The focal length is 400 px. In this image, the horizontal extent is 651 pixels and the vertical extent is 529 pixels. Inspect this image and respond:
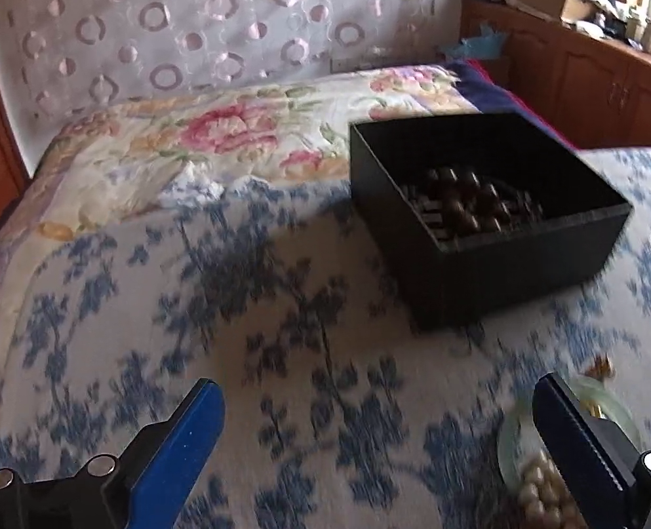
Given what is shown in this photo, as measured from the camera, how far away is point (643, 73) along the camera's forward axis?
951 millimetres

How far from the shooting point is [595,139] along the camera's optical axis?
1274 millimetres

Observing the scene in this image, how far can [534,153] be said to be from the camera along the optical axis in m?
0.241

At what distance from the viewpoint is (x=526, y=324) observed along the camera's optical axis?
0.621ft

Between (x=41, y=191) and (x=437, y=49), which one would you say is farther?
(x=437, y=49)

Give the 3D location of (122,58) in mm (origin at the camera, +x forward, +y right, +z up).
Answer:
(1573, -999, 966)

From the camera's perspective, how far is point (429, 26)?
183.4 centimetres

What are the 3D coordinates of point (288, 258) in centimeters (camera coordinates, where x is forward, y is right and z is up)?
(23.7, -2.2, 0.3)

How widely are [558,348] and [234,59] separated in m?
1.979

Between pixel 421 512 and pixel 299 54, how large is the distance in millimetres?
2057

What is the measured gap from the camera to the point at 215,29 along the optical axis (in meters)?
1.630

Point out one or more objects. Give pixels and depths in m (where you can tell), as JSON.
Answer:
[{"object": "cluttered wooden cabinet", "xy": [610, 66], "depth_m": 1.081}, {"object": "floral quilt", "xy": [197, 138], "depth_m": 1.002}, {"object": "black open box", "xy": [518, 250], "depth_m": 0.163}, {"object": "pale green bangle", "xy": [620, 404]}, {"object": "pearl strand", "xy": [554, 518]}]

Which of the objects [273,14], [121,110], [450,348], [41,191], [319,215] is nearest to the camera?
[450,348]

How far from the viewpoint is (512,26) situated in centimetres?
151.9

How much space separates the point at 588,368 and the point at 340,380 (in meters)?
0.123

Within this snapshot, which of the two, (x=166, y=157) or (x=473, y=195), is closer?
(x=473, y=195)

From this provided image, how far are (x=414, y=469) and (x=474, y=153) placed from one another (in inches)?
8.41

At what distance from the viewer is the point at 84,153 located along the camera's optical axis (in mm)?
921
